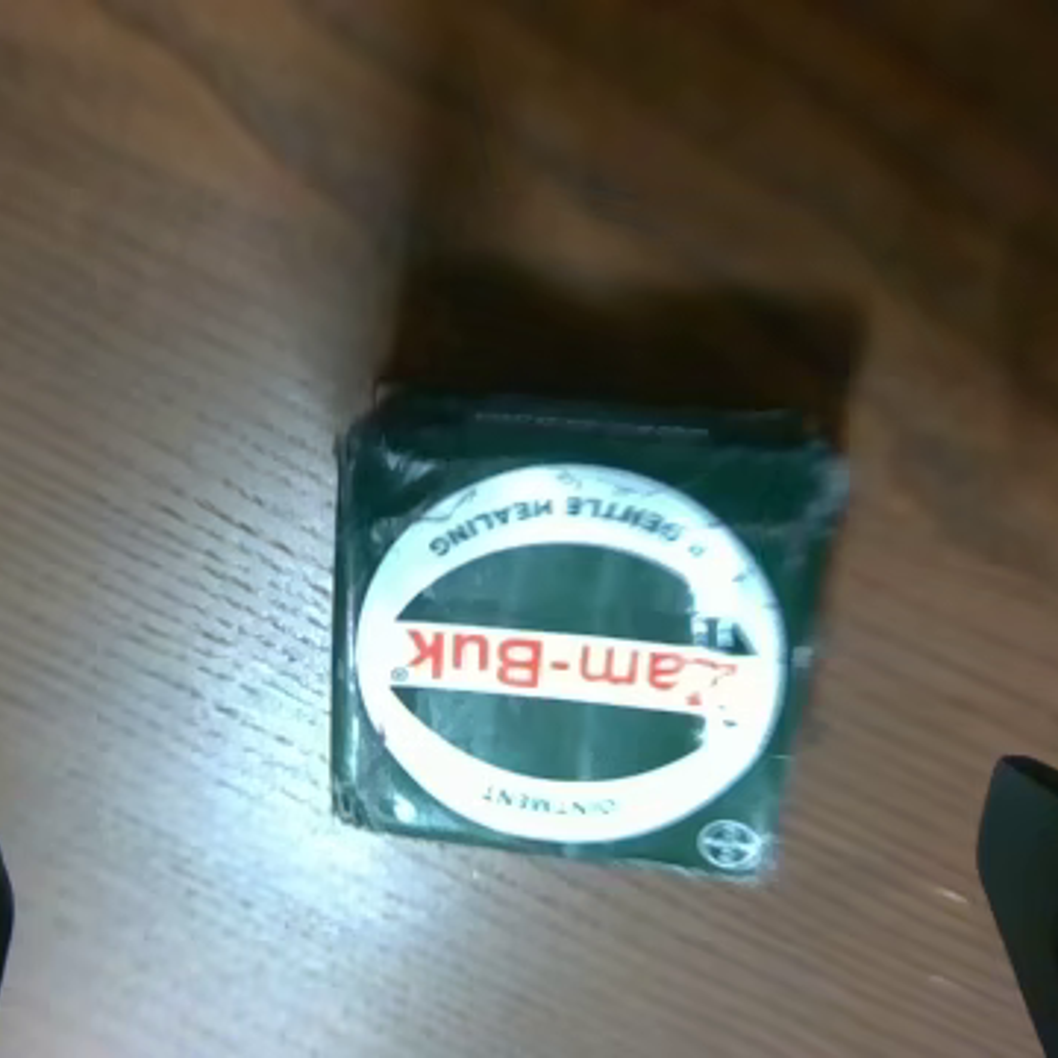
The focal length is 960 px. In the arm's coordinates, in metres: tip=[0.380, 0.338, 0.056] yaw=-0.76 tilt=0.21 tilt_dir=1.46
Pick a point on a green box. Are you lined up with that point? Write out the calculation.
Green box: pixel (580, 542)
Going straight down, the gripper lands at: (499, 710)
Error right in the image ~ 0.011 m
Error up in the image ~ 0.025 m
Image right, in the arm's axes = (cos(yaw), sin(yaw)) = (cos(-0.76), sin(-0.76)) = (0.725, -0.689)
Image up, in the arm's axes = (-sin(yaw), cos(yaw)) = (0.689, 0.725)
Move = error right * image right + error up * image up = 0.011 * (0.725, -0.689) + 0.025 * (0.689, 0.725) = (0.025, 0.011) m
Target = tip + move = (0.380, 0.338) + (0.025, 0.011) = (0.405, 0.349) m
Distance to move = sqrt(0.025**2 + 0.011**2) = 0.027 m
Lined up (within 0.02 m)? 0.027 >= 0.02, so no
